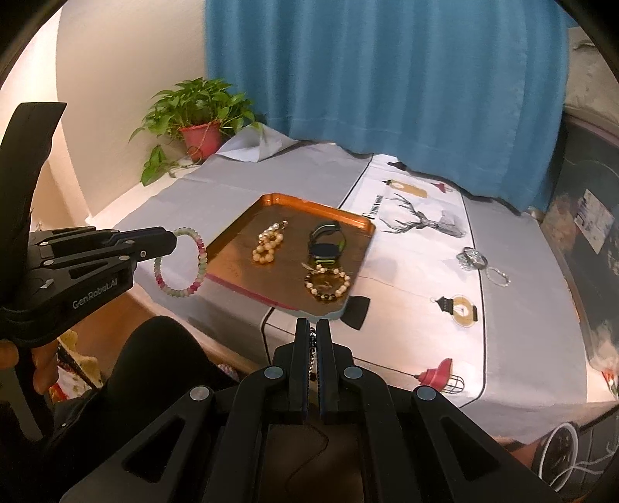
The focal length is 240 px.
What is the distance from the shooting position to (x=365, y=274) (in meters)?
0.38

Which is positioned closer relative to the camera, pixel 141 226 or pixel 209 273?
pixel 209 273

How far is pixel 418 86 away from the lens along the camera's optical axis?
50.4cm

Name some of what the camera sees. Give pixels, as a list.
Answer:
- small chain (498, 276)

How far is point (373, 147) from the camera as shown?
71.7 cm

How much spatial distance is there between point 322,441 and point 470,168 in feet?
3.05

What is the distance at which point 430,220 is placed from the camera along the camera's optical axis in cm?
50.2

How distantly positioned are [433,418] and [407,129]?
0.79 meters

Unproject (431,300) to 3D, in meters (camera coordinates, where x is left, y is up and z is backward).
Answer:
(-0.192, -0.061, -0.340)

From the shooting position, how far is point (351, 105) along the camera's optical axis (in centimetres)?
64.2

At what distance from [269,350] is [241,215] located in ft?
0.86

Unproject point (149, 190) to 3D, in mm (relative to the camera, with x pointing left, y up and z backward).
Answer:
(501, 225, -601)

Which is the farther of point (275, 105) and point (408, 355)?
point (275, 105)

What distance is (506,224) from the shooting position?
52.5 cm

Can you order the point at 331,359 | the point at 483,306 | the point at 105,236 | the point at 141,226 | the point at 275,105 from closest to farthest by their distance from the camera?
the point at 331,359 → the point at 105,236 → the point at 483,306 → the point at 141,226 → the point at 275,105

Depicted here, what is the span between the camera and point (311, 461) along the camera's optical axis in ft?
1.72

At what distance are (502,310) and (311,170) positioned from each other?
60.2cm

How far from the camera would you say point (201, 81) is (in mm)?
579
